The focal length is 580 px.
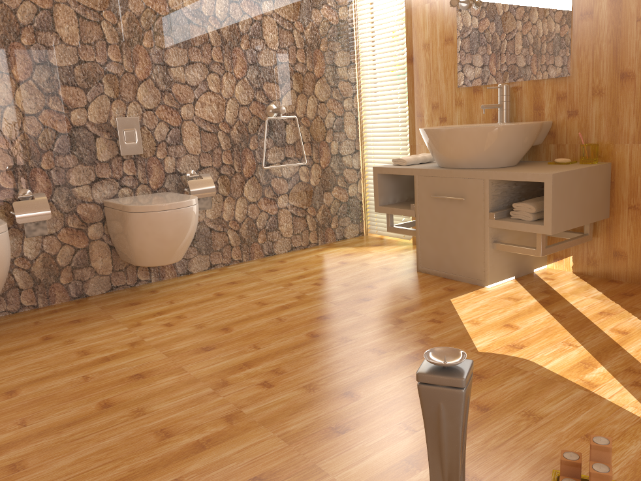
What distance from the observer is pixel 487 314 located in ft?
8.06

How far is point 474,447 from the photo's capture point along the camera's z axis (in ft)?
4.93

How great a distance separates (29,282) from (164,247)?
71 cm

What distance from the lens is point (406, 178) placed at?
3465 mm

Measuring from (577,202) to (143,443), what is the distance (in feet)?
6.73

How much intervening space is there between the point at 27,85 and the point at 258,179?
4.49 feet

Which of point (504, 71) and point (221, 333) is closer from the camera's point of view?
point (221, 333)

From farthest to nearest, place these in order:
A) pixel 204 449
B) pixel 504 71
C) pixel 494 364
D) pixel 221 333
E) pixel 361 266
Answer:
1. pixel 361 266
2. pixel 504 71
3. pixel 221 333
4. pixel 494 364
5. pixel 204 449

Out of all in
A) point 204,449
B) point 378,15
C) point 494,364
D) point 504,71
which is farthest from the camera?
point 378,15

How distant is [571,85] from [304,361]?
1.90 m

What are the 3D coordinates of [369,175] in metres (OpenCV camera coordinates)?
(0.35, -0.46, 4.11)

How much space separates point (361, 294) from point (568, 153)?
4.13ft

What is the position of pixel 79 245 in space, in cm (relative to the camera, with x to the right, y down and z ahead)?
(-126, 3, 304)

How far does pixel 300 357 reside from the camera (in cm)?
214

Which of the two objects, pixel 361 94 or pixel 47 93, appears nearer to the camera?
pixel 47 93

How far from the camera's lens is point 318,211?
3.95 m

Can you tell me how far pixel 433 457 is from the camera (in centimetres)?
94

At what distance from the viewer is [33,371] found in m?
2.19

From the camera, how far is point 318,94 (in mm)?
3828

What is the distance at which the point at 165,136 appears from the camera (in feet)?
10.6

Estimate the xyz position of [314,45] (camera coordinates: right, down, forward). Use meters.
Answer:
(-0.04, -1.27, 3.76)

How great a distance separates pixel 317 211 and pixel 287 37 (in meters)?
1.14
